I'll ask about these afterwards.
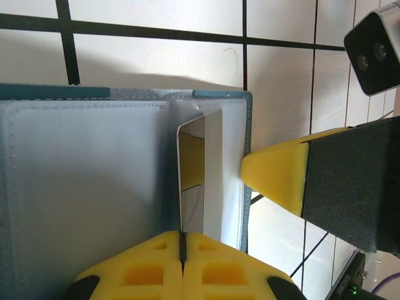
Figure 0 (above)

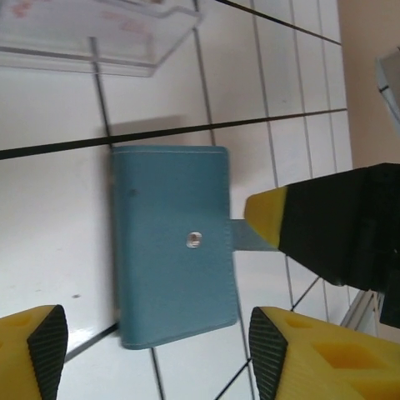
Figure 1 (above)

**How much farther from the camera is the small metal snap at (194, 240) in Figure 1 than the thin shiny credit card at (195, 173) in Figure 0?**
7.2 centimetres

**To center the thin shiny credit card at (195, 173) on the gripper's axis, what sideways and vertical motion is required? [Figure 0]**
0.5 centimetres right, 1.3 centimetres up

